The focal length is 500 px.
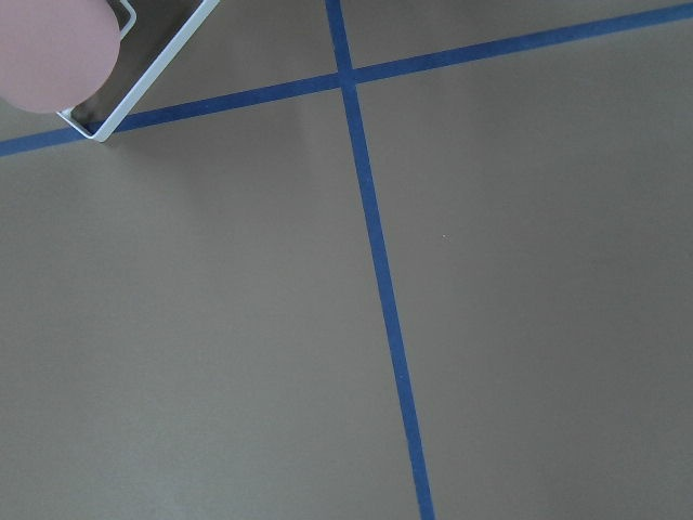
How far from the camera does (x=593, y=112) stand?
336mm

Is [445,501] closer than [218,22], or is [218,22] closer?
[218,22]

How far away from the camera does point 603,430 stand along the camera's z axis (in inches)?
13.95

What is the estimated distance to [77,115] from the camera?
0.339 m

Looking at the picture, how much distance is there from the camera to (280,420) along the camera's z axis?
0.357 metres

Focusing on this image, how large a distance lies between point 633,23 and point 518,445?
297 mm

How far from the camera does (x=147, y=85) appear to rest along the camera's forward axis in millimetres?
337

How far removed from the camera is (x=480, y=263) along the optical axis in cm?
34.6

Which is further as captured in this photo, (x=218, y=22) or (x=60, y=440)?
(x=60, y=440)

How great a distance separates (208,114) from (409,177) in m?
0.143

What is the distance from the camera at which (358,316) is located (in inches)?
13.80

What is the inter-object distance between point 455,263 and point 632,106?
157mm

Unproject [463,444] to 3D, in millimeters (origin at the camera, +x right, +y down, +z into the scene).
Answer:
(83, 129, 357)

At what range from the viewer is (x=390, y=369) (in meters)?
0.353

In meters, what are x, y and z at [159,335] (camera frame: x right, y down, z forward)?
(-0.131, 0.051, 0.353)

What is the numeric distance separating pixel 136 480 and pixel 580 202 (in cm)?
36.8

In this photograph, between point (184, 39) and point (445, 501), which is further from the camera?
point (445, 501)

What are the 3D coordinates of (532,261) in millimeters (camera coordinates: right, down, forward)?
(127, -1, 345)

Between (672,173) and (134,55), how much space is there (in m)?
0.370

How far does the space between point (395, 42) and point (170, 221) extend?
0.637 feet

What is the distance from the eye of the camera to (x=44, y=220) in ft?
1.142
